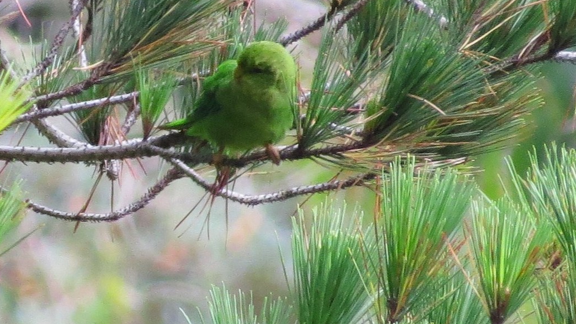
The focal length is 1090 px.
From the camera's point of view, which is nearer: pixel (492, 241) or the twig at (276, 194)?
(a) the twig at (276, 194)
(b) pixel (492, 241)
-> (b) pixel (492, 241)
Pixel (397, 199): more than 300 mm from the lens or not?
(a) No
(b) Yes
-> (b) Yes
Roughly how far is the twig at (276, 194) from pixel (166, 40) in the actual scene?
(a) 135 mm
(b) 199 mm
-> (a) 135 mm
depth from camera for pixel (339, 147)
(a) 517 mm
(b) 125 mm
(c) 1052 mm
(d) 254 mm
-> (a) 517 mm
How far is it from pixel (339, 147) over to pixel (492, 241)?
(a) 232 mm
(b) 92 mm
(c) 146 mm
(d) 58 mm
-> (b) 92 mm
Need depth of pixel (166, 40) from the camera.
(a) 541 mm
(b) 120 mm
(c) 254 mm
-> (a) 541 mm
